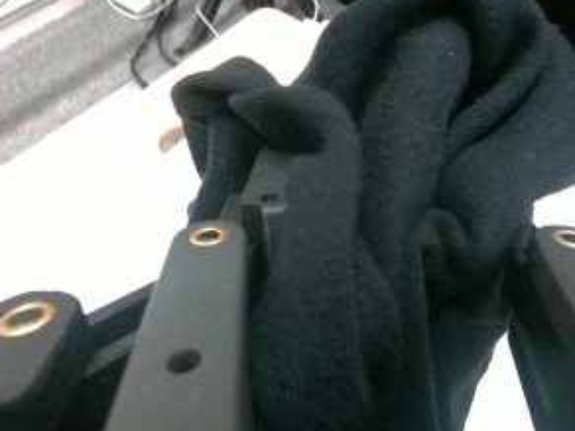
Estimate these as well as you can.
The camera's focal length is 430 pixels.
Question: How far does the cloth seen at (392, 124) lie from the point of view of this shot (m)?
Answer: 0.084 m.

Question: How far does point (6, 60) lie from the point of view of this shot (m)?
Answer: 1.622 m.

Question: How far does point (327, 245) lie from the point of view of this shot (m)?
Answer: 0.071 m.

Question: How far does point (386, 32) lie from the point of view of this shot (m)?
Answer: 0.089 m.

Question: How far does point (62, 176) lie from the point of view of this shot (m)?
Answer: 0.458 m.

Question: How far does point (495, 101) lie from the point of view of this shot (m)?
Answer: 0.088 m.

